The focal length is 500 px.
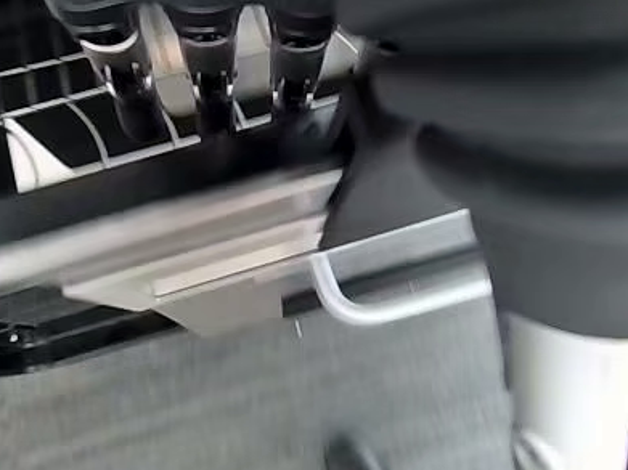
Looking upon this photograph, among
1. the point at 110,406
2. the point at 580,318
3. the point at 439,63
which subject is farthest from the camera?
the point at 110,406

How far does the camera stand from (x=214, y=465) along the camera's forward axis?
2.290ft

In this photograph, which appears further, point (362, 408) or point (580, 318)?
point (362, 408)

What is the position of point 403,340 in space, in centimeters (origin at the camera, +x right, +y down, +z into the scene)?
(13.2, 15.8, 74.4)

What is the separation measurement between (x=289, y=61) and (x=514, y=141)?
0.096m

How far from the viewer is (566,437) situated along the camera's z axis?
11.9cm

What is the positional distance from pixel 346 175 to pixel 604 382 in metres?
0.082

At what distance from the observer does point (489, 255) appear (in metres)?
0.091

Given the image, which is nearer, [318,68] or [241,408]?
[318,68]

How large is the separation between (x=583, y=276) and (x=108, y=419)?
2.466ft

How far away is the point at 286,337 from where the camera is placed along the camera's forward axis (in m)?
0.733

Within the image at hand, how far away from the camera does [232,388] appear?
0.716 metres

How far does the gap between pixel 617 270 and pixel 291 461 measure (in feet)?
2.332

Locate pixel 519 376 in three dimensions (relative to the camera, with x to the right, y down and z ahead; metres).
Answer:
(0.044, 0.031, 0.110)

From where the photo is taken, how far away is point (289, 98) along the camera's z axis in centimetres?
15.8

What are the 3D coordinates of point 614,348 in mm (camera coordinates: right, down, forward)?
(52, 20, 89)

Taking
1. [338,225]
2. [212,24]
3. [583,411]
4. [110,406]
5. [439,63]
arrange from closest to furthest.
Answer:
[439,63] < [583,411] < [212,24] < [338,225] < [110,406]

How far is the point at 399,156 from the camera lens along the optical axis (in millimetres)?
141

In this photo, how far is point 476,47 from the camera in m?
0.058

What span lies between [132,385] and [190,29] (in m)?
0.678

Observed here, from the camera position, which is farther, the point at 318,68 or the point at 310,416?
the point at 310,416

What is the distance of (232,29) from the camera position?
0.139 metres

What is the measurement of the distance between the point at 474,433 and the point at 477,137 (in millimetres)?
759
